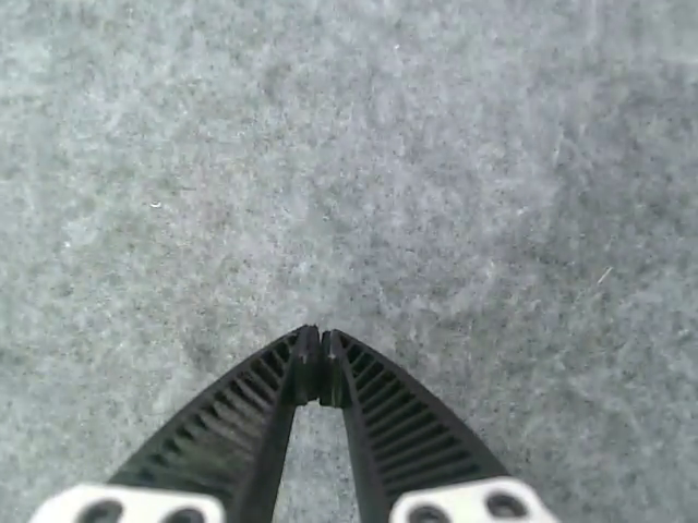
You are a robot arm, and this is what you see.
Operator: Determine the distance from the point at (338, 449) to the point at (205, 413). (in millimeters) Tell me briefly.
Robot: Around 66 mm, point to point.
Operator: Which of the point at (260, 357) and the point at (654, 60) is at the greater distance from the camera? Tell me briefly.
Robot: The point at (654, 60).
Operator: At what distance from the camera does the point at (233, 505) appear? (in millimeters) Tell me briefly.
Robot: 77 mm or so.
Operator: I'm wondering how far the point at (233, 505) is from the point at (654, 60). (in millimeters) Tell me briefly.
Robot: Just about 175 mm.
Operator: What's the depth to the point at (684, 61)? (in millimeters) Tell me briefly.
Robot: Roughly 158 mm from the viewpoint.
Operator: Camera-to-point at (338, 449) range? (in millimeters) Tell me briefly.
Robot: 151 mm.
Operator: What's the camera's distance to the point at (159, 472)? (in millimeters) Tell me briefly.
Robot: 83 mm, roughly.
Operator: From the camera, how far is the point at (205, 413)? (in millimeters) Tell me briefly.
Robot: Depth: 97 mm.
